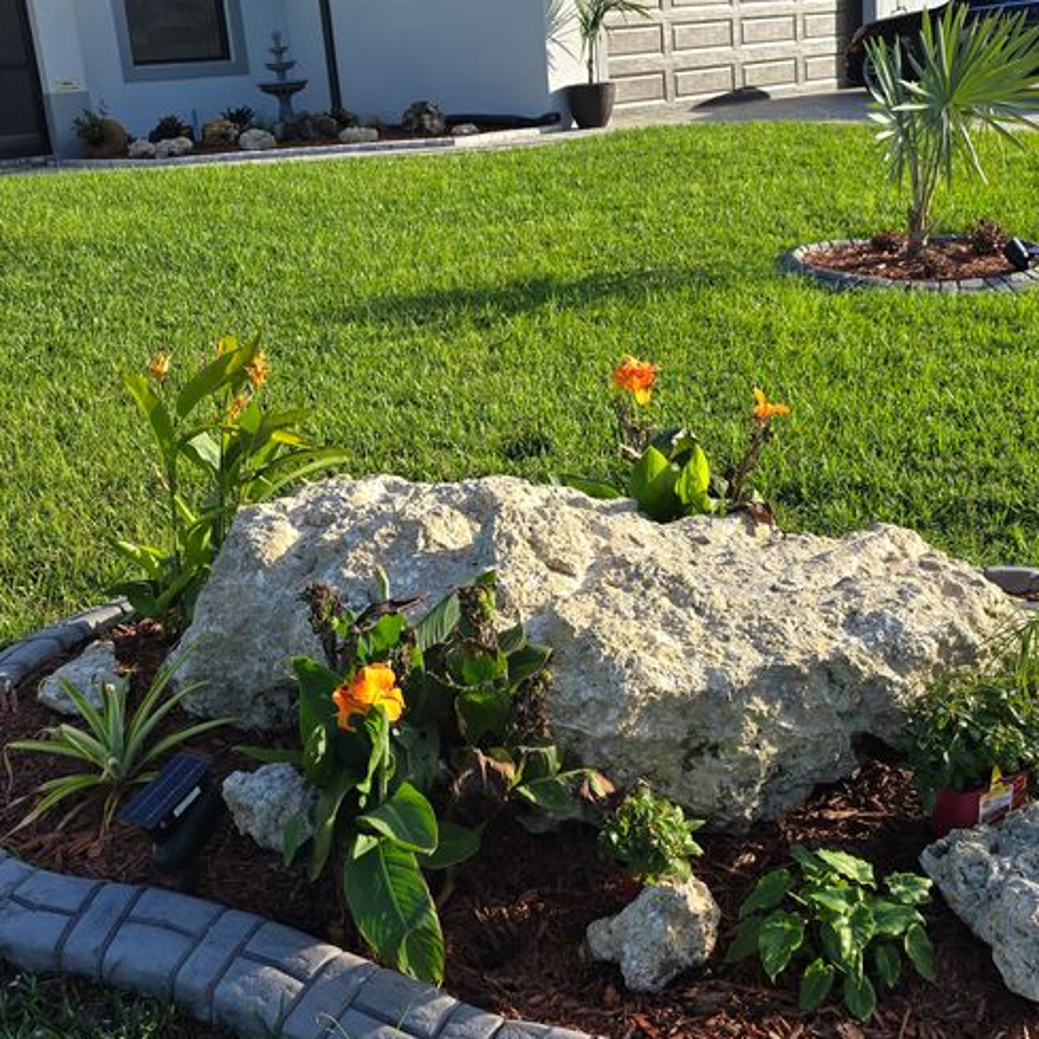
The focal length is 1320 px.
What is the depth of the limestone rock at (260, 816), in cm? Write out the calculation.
Edges: (284, 762), (284, 857)
Physical size ≈ 18.1 cm
Size in pixels = 857 − 762 = 95 px
Distance from the camera = focal length × physical size / size in pixels = 1320 × 18.1 / 95 = 251.5 cm
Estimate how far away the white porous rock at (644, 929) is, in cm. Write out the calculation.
Edges: (592, 958), (707, 886)
Physical size ≈ 22.9 cm
Size in pixels = √((707 − 592)² + (958 − 886)²) = 136 px
Distance from the camera = focal length × physical size / size in pixels = 1320 × 22.9 / 136 = 222.3 cm
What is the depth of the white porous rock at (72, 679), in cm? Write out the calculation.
Edges: (37, 700), (113, 644)
Physical size ≈ 21.9 cm
Size in pixels = √((113 − 37)² + (700 − 644)²) = 94 px
Distance from the camera = focal length × physical size / size in pixels = 1320 × 21.9 / 94 = 307.5 cm
